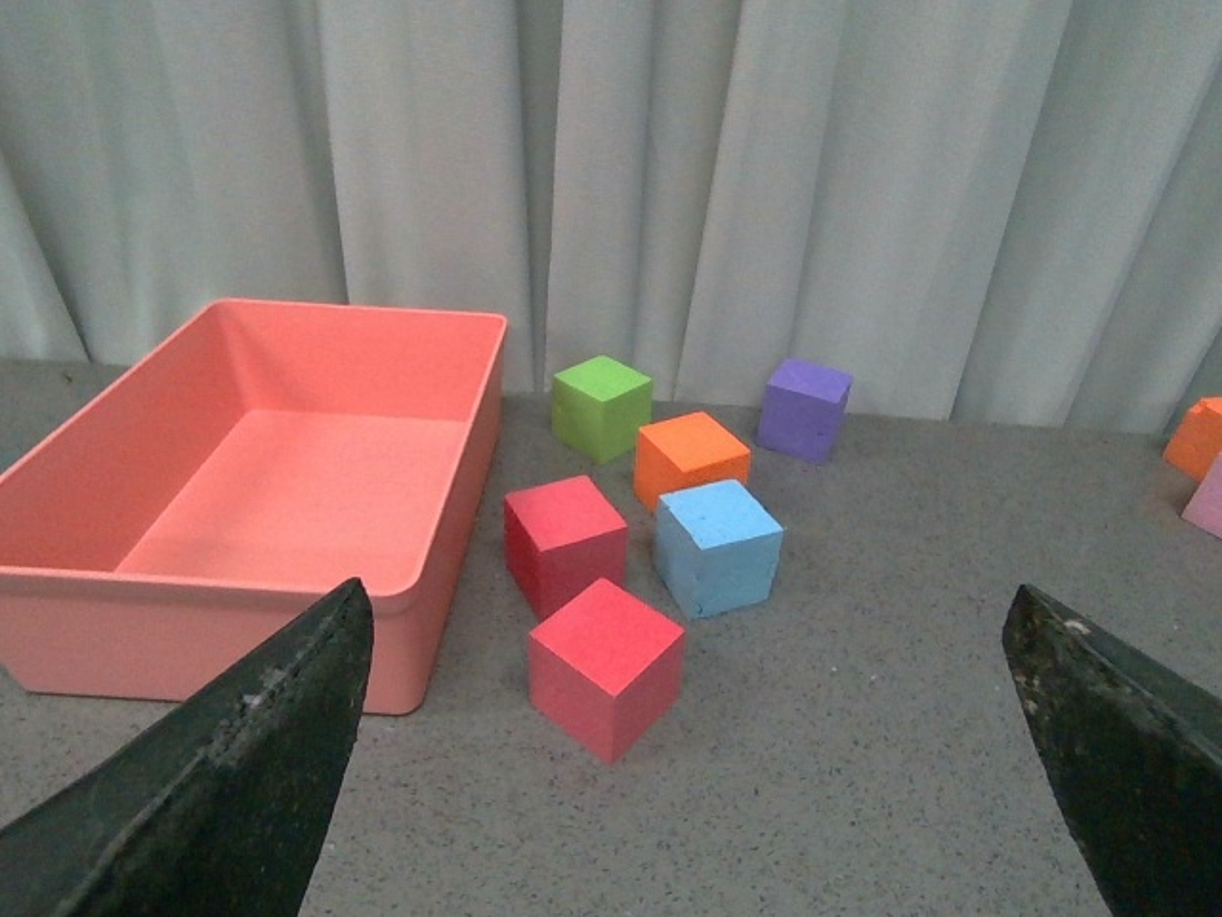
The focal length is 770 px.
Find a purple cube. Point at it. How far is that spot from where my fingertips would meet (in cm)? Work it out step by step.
Where the fingertips would meet: at (687, 608), depth: about 10.2 cm
Purple cube: at (804, 396), depth: about 63.2 cm
Ahead = object depth - fingertip depth = 63.2 - 10.2 = 53.0 cm
Right of the fingertips: about 15.1 cm
Down from the fingertips: about -7.9 cm
Distance = sqrt(ahead^2 + right^2 + down^2) = sqrt(53.0^2 + 15.1^2 + (-7.9)^2) = 55.7 cm
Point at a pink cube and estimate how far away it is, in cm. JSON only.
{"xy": [604, 654], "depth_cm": 38.6}
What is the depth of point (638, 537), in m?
0.559
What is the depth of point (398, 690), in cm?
40.1
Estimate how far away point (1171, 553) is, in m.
0.580
